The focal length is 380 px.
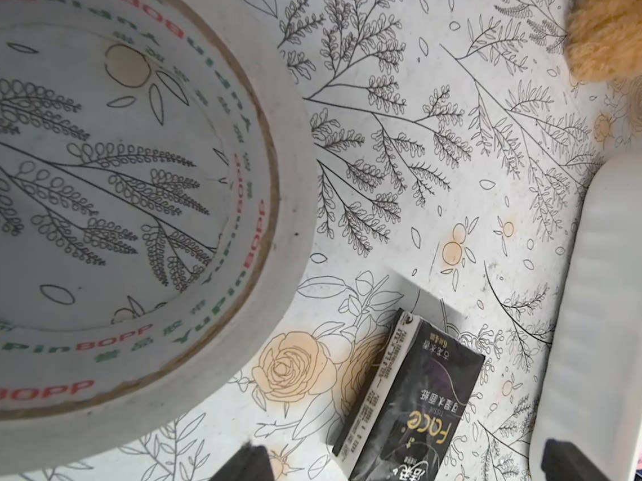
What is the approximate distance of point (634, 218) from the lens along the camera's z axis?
0.180m

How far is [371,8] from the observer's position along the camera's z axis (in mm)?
147

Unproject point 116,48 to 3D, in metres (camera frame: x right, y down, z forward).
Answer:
(-0.054, -0.050, 0.119)

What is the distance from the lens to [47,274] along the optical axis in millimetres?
119

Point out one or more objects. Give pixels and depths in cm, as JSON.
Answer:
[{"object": "storage box", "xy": [612, 314], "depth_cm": 18.2}]

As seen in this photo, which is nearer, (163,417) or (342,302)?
(163,417)

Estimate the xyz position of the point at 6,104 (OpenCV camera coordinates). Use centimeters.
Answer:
(-7.5, -3.1, 11.2)

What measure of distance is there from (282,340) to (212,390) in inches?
2.19

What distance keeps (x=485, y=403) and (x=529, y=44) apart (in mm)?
185

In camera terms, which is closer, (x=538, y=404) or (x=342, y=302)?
(x=342, y=302)

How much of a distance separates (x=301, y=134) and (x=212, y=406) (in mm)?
96

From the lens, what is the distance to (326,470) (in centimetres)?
16.4

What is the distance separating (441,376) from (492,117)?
0.393 ft

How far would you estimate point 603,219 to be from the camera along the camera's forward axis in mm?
198

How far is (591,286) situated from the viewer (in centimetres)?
19.8

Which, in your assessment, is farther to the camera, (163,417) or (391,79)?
(391,79)

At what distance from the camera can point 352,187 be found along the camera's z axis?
0.153 m

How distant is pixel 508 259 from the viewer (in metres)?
0.196
